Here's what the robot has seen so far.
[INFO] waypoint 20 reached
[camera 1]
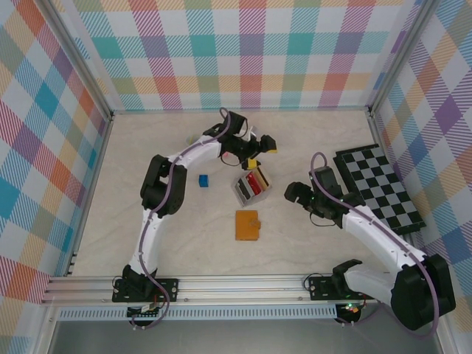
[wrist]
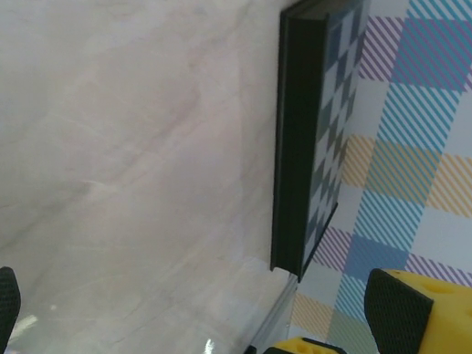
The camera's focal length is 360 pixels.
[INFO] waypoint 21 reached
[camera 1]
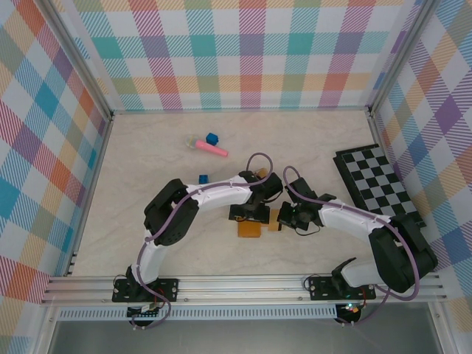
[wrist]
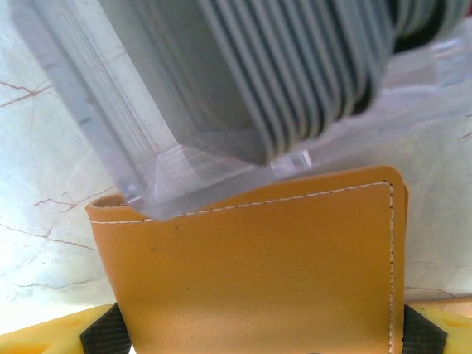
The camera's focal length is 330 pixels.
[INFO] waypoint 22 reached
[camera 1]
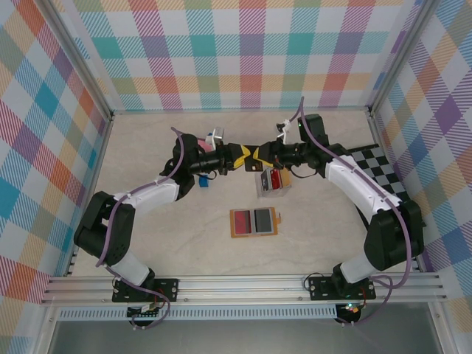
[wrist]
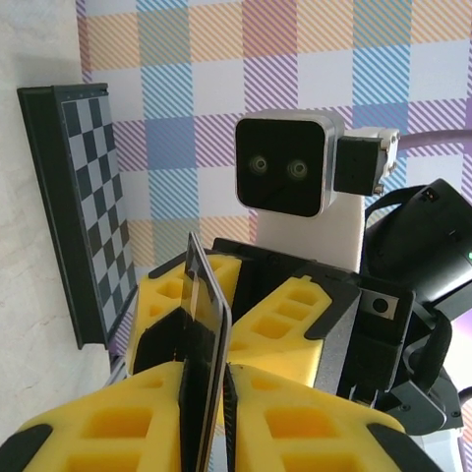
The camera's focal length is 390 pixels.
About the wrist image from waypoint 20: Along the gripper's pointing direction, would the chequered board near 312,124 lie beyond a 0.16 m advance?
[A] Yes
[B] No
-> A
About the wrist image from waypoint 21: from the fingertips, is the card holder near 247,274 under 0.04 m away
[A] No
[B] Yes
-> B
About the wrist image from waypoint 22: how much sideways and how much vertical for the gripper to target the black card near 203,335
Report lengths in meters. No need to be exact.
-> 0.00 m left, then 0.02 m up.
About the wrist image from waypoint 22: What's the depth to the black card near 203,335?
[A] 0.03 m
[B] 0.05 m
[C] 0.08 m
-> C
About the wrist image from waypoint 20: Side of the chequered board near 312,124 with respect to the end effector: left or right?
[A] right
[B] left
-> A
